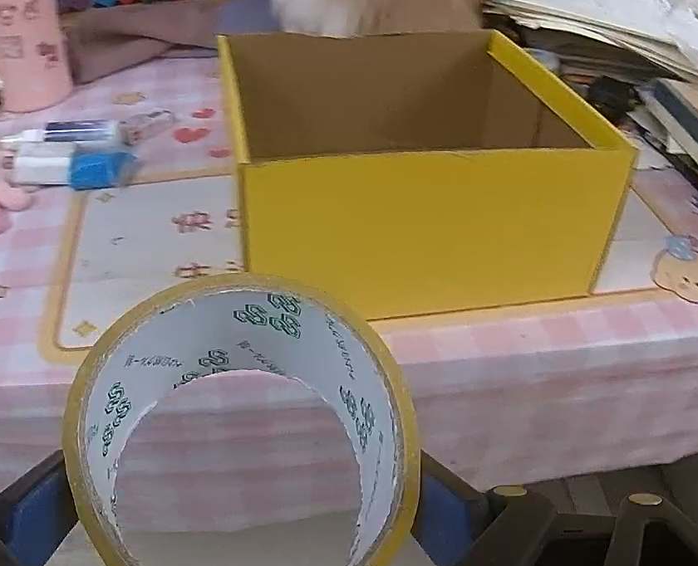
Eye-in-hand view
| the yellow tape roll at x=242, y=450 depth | 39.2 cm |
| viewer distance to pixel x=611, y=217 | 38.2 cm |
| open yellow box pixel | x=425, y=176 |
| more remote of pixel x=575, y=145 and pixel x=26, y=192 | Pixel x=26, y=192 |
